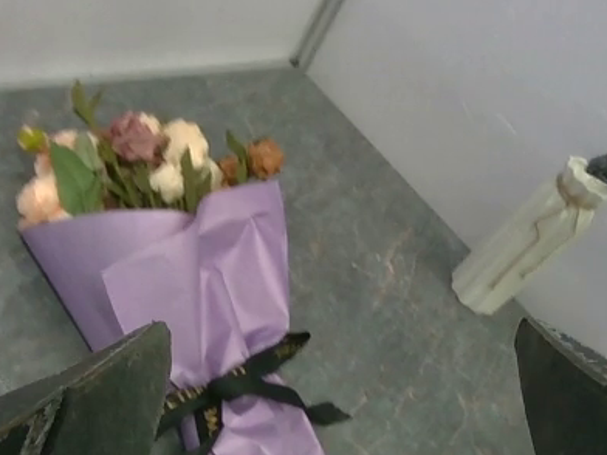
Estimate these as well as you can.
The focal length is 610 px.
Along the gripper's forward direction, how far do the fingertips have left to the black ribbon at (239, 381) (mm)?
Measured along the approach axis, the fingertips are short of the black ribbon at (239, 381) by 165 mm.
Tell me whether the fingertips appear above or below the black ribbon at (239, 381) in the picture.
The fingertips appear above the black ribbon at (239, 381) in the picture.
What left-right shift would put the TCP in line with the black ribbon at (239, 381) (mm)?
I need to move sideways to line up with the black ribbon at (239, 381), and the move is 92 mm left.
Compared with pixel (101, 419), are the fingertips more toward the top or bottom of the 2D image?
The fingertips are nearer the top of the 2D image than pixel (101, 419).
